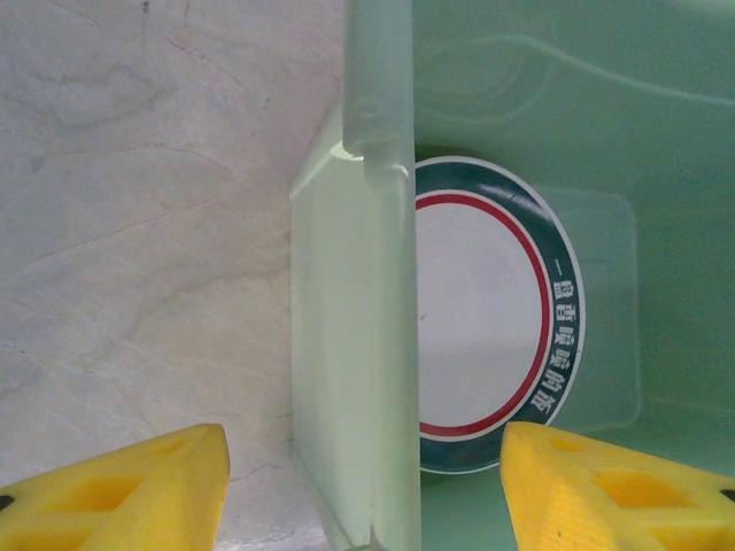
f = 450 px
(1) ok so point (217, 518) and point (324, 75), which one is further away from the camera in this shot
Solution: point (324, 75)
(2) What's the depth to point (456, 506)? (Unit: cm) Leave out the unit.
Solution: 30.7
(3) distance camera point (169, 248)
(Unit: cm) Leave out the unit.
Solution: 26.0
